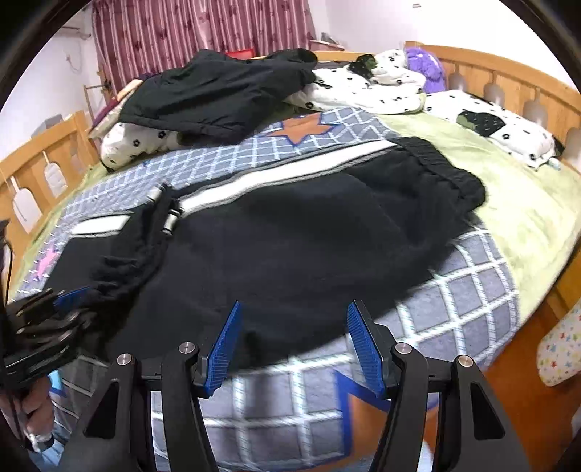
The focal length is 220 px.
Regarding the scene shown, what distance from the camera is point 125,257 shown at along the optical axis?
21.0 centimetres

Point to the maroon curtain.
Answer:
(199, 32)

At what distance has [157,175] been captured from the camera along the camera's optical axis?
447 mm

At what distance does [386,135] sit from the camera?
357 millimetres

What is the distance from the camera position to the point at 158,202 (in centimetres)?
25.8

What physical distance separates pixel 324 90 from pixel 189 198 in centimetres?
59.9

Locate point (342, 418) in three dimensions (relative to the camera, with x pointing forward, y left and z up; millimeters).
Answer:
(111, -31, -111)

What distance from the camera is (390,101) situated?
0.651 metres

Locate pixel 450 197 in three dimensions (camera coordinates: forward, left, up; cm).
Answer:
(16.7, -14.5, 4.6)

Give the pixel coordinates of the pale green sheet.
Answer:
(526, 217)

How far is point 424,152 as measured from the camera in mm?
219

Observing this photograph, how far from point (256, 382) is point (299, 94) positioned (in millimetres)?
760

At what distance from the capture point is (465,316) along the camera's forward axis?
13.5 cm

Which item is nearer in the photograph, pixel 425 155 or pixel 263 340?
pixel 263 340

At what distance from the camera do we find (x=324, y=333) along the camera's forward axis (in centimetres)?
15.1

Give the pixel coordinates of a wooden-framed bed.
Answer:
(508,84)

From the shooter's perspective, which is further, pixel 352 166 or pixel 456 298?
pixel 352 166

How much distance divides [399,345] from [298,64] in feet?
2.444

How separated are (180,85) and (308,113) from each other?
0.420 m

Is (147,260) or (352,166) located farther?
(352,166)
